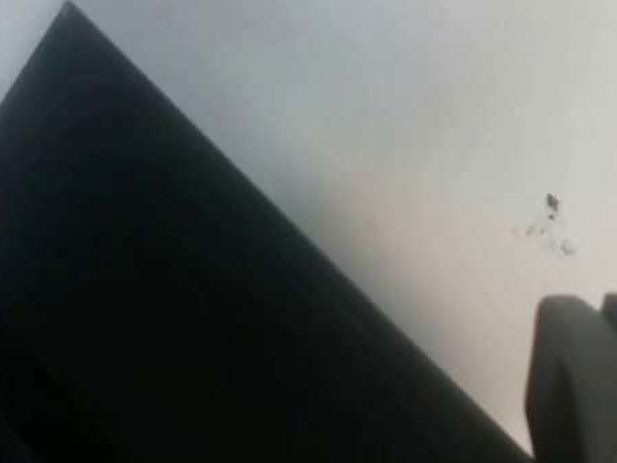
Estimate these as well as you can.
[request] Is the separation between the black case at <165, 328> and the camera under 40 cm? True or false?
[reply] True.
[request] Estimate the distance from the camera to the spot at <444, 281>. [cm]
[reply] 23
[request] What is the distance between the camera and the spot at <392, 402> in cm?
[reply] 19
